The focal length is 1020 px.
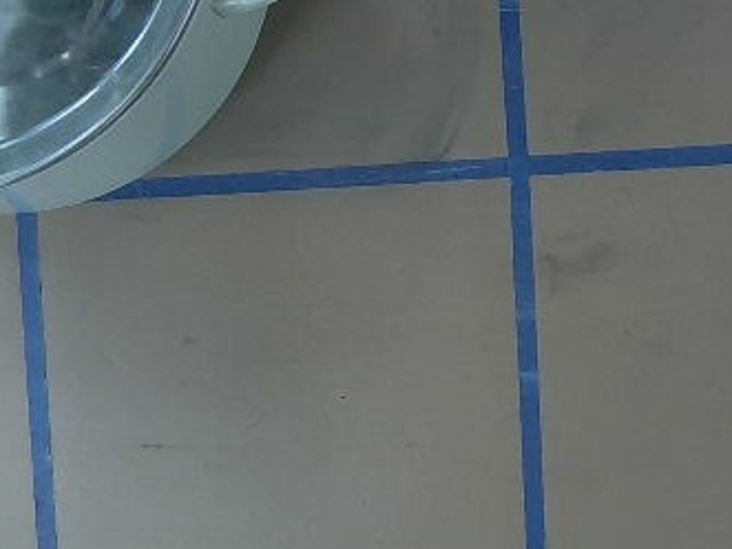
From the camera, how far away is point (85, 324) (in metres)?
0.513

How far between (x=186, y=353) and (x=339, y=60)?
0.162 metres

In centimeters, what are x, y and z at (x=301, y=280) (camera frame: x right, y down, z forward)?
(-3.1, 0.3, 50.5)

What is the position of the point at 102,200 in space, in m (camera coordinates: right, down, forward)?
(-0.128, -0.036, 0.503)

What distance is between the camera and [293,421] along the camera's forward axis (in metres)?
0.512

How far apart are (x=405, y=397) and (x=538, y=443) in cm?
7.0

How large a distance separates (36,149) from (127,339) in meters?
0.159

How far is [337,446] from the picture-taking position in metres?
0.512

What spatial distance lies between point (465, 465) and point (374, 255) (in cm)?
11.3

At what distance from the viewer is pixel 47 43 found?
0.445 metres

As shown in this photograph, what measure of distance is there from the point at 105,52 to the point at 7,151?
8.0 centimetres

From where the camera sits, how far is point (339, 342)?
507mm

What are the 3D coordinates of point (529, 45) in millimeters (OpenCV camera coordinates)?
(79, -111, 487)

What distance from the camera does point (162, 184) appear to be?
0.504m

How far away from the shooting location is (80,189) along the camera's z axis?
0.442m

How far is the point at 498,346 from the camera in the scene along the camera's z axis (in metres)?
0.503

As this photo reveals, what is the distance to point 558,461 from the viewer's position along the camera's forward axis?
0.507m

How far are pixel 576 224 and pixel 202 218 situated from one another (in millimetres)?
183
